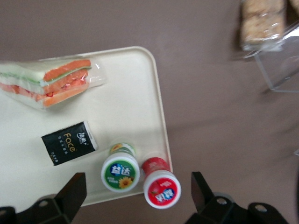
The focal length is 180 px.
In this picture, how far from the camera is the cream tray at (x=140, y=75)? Report lengths in centimetres.
32.8 centimetres
Check: the red-lidded bottle at (x=161, y=188) nearer than 40 centimetres to camera? Yes or no?
yes
Quick one: depth of the green gum at (x=120, y=172)? Report lengths in centimetres.
25.3 centimetres
The black packet at (x=69, y=143) — depth? Report lengths in centimetres.
29.6 centimetres
